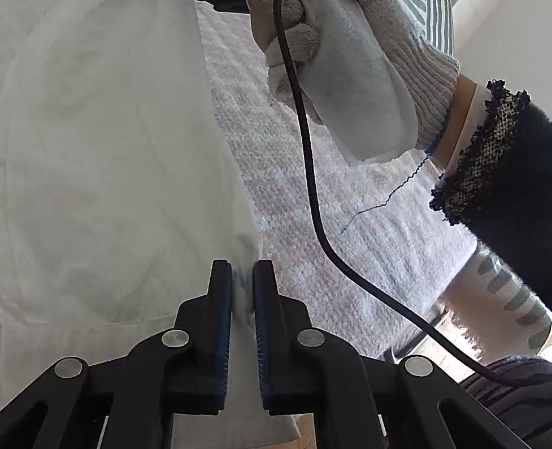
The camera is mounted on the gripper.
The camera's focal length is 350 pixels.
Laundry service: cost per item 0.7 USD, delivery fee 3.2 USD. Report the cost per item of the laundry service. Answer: The cost per item is 0.7 USD.
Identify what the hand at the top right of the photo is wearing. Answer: It is wearing a light-coloured knit work glove with a coated palm.
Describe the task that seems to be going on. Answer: Someone seems to be handling a piece of pale fabric, possibly ironing or steaming it, while the gripper holds its edge.
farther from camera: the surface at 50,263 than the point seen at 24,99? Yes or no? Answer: No
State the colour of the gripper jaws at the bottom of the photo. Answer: Black
